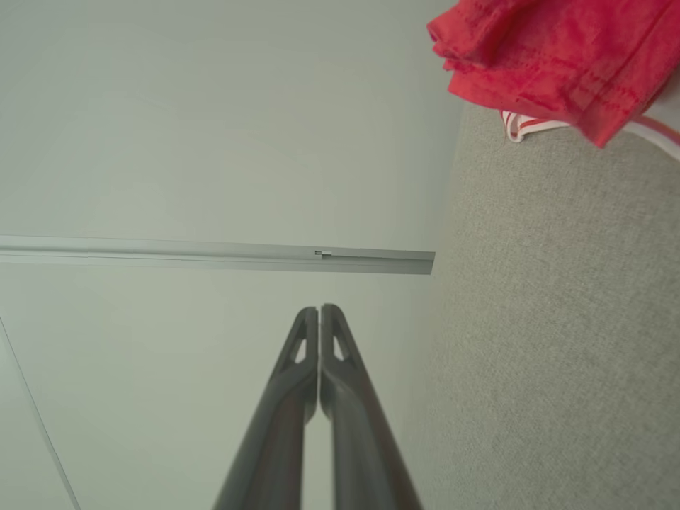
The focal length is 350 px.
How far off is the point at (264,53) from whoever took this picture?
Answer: 60.2 centimetres.
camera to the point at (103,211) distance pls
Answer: 67.2 centimetres.
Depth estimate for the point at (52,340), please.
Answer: 78.2 centimetres.
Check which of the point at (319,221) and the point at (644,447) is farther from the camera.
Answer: The point at (319,221).
